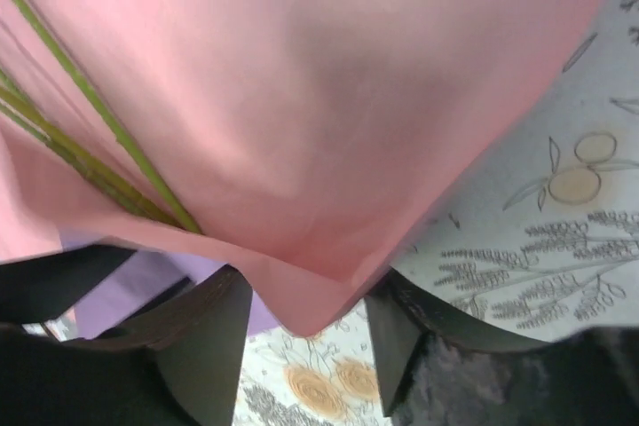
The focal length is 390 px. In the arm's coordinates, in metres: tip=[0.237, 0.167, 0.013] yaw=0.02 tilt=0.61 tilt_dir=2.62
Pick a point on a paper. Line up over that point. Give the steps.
Paper: at (311, 111)
Going straight down, the gripper lands at: (314, 258)
Offset right in the picture: about -0.005 m
Offset up in the picture: about 0.056 m
Picture right, in the arm's axes = (cos(yaw), sin(yaw)) = (cos(0.02), sin(0.02)) = (1.000, 0.020)
Picture up, in the arm's axes = (-sin(yaw), cos(yaw)) = (-0.020, 1.000)
Move = offset right * picture right + offset up * picture up = -0.005 * (1.000, 0.020) + 0.056 * (-0.020, 1.000) = (-0.006, 0.056) m
Target = tip + move = (0.237, 0.167) + (-0.006, 0.056) = (0.231, 0.223) m
Distance to move = sqrt((-0.006)^2 + 0.056^2) = 0.056 m
Lined up to begin with (within 0.02 m)? 0.056 >= 0.02, so no
